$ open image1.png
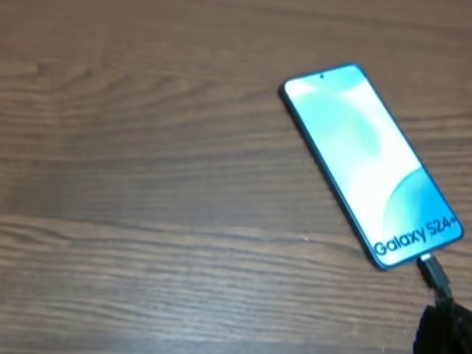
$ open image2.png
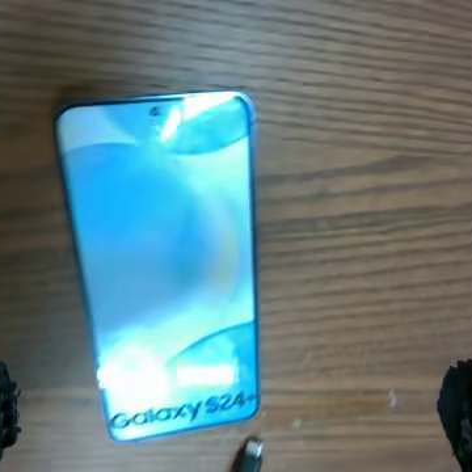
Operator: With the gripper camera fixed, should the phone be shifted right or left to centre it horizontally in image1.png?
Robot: Left.
